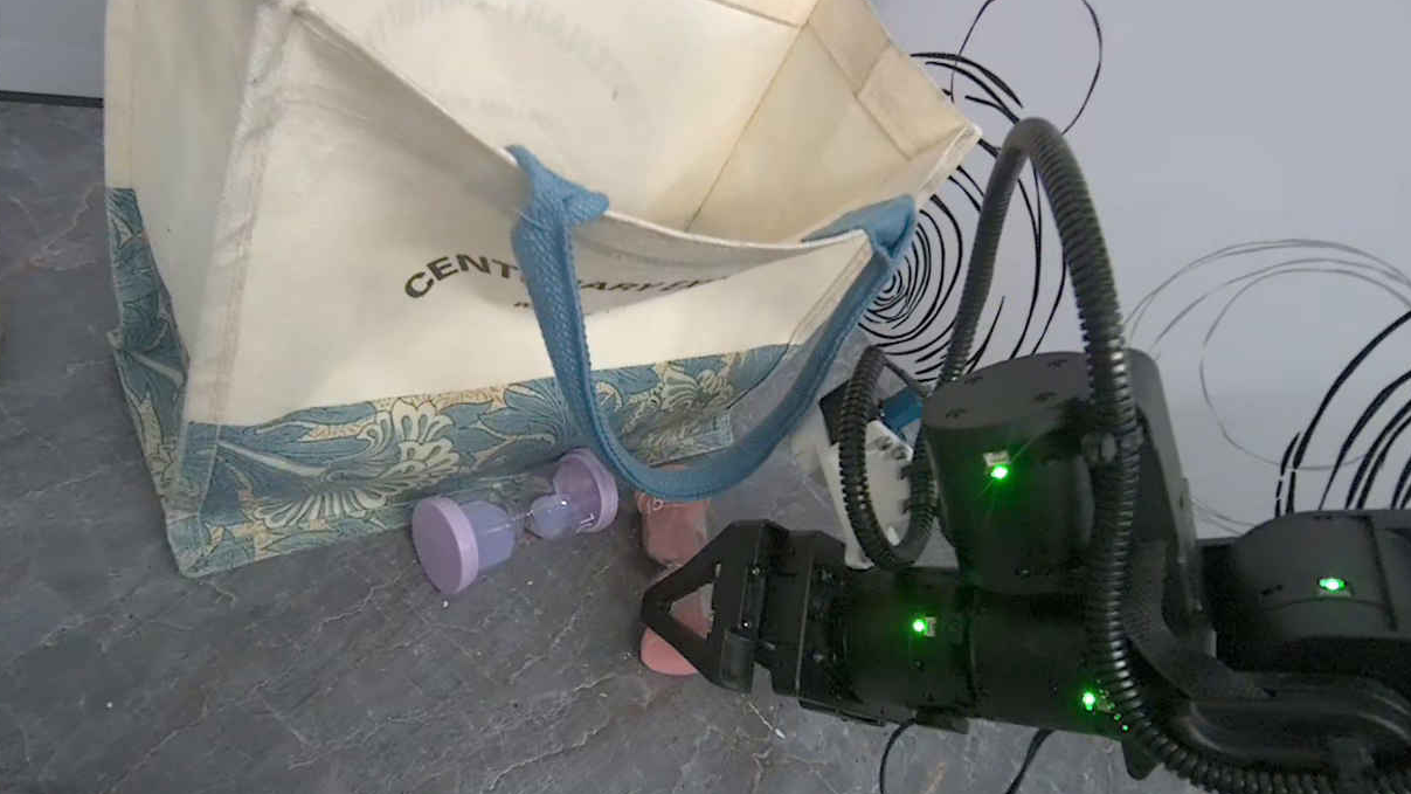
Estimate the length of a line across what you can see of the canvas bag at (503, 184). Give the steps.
True size ≈ 35.2 cm
Edge pixels: (110, 186), (937, 183)
Apparent size = √((937 − 110)² + (186 − 183)²) = 827 px
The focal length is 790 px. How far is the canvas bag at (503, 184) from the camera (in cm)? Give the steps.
Distance from the camera = focal length × true size ÷ apparent size = 790 × 35.2 ÷ 827 = 33.6 cm
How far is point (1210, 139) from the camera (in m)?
0.550
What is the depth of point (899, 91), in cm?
38.2
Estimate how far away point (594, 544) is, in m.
0.439
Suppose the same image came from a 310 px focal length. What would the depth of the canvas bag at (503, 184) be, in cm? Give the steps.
Distance from the camera = focal length × true size ÷ apparent size = 310 × 35.2 ÷ 827 = 13.2 cm
